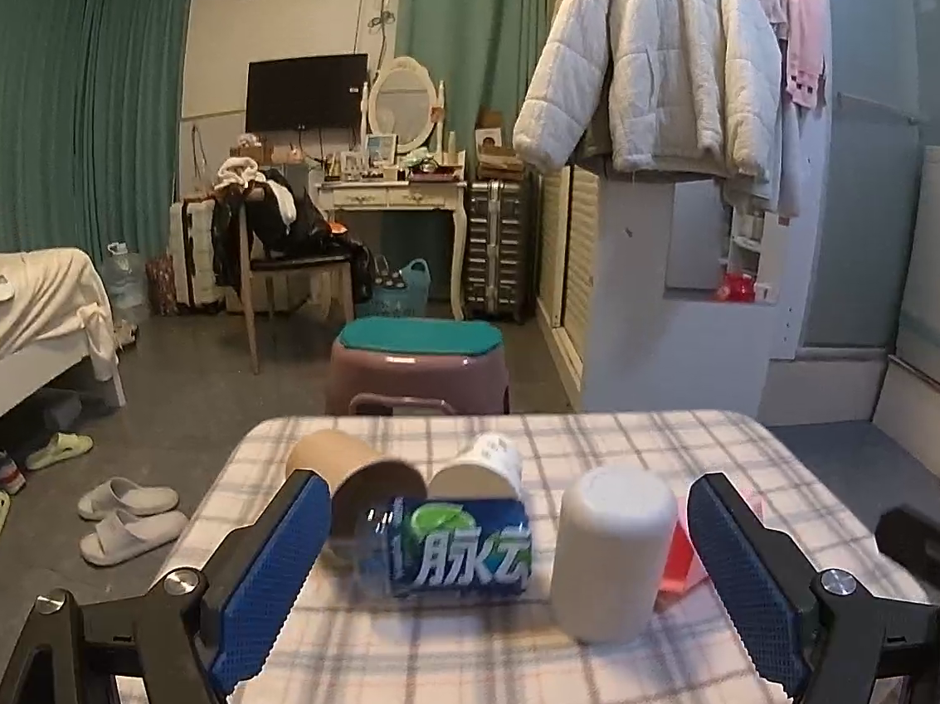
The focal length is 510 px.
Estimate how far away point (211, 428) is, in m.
1.440
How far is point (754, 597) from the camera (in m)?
0.076
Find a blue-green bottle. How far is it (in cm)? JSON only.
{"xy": [457, 548], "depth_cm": 29.2}
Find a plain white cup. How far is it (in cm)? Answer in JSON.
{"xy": [615, 565], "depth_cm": 25.8}
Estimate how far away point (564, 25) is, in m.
0.967
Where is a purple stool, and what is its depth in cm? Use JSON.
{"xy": [420, 366], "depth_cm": 86.6}
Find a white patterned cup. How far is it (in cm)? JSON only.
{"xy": [482, 473], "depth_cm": 35.8}
